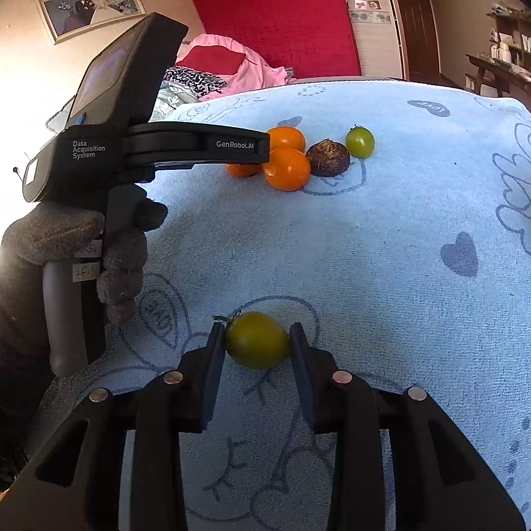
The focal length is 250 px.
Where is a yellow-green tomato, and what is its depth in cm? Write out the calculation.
Pixel: (257, 342)
Endpoints: (257, 312), (257, 369)
Size in the image = 369 − 312 = 57 px
Physical size ≈ 2.7 cm
Depth = focal length × physical size / size in the image = 250 × 2.7 / 57 = 11.8 cm
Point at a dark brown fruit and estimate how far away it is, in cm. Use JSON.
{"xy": [329, 157], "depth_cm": 18.8}
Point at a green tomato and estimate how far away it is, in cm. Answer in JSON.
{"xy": [359, 141], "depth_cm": 19.2}
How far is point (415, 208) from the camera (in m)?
0.157
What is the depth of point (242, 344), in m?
0.110
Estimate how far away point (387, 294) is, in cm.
13.0
